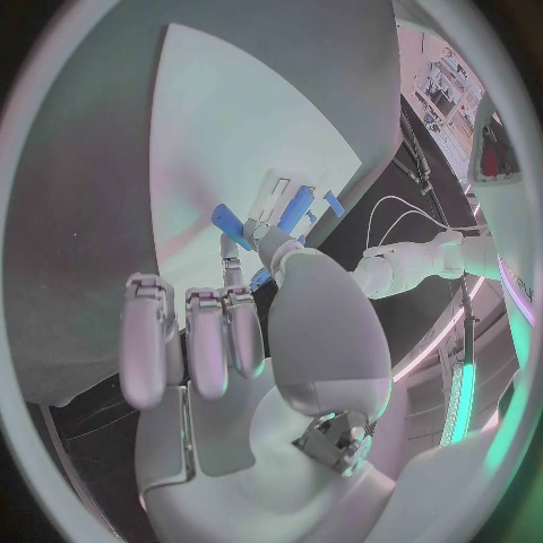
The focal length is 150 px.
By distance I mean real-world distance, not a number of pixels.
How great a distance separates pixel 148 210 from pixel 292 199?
0.511ft

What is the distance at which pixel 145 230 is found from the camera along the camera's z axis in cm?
9.9

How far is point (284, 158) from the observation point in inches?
5.47

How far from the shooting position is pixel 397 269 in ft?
0.930

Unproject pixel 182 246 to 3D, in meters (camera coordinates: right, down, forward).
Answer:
(-0.084, -0.020, 0.141)

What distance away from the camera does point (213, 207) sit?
0.132m

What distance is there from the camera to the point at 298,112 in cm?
10.3

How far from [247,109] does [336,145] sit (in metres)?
0.152

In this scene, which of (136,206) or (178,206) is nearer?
(136,206)

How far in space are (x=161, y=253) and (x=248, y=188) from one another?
0.326 feet

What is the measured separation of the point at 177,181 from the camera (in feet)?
0.295

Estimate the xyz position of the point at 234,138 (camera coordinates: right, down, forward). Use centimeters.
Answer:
(-2.2, -7.7, 9.3)

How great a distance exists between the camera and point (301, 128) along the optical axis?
4.67 inches

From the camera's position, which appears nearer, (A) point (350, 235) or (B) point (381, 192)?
(B) point (381, 192)

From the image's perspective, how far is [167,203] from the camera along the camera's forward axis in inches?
3.80

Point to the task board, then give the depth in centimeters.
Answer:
[249, 125], 9.1 centimeters

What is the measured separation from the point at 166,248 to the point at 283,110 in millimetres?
141

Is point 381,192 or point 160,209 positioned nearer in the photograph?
point 160,209

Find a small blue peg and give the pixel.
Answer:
(230, 218)
